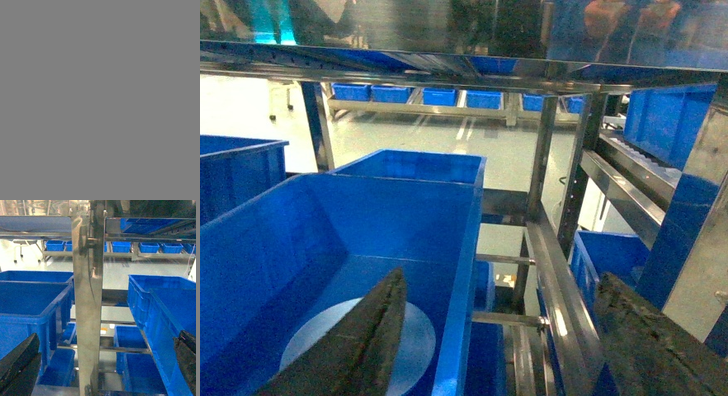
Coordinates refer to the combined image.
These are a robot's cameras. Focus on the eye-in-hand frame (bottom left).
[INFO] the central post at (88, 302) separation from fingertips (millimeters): 127
